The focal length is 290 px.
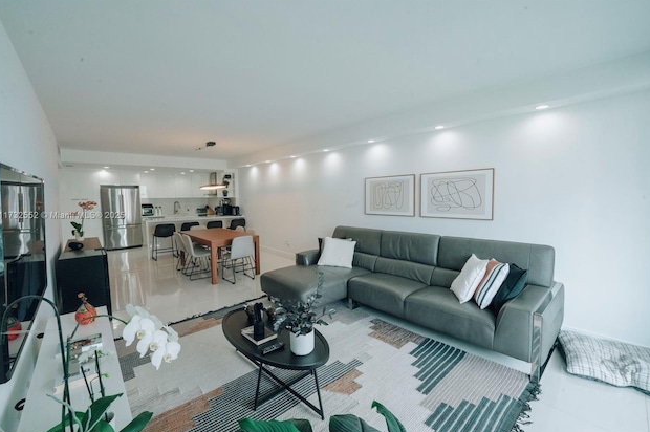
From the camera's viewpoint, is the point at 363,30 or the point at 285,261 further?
the point at 285,261

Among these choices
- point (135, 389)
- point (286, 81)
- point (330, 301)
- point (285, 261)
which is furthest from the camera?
point (285, 261)

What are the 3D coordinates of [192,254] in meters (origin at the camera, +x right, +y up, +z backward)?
(-2.21, -0.64, -4.84)

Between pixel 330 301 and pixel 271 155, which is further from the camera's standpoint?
pixel 271 155

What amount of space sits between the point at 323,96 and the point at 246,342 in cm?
251

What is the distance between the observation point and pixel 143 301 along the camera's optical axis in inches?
153

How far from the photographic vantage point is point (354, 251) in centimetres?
421

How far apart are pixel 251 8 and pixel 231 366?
2574 millimetres

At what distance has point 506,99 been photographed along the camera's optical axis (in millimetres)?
2866

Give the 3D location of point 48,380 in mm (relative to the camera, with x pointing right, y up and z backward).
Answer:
(-1375, -816, -1447)

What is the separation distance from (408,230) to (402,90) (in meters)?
1.87

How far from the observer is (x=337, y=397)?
202 cm

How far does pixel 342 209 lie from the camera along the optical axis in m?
5.03

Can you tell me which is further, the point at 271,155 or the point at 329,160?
the point at 271,155

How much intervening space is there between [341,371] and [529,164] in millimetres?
2766

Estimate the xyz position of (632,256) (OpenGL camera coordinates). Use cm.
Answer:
(267, -35, -251)

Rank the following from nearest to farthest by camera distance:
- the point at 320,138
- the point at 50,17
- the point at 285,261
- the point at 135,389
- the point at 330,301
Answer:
the point at 50,17 → the point at 135,389 → the point at 330,301 → the point at 320,138 → the point at 285,261

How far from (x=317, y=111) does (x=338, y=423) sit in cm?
339

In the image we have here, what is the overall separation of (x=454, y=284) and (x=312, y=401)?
1774 mm

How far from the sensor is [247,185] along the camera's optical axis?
7621 mm

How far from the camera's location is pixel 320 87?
2879 mm

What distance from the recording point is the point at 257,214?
736cm

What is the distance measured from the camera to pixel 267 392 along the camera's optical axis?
209cm
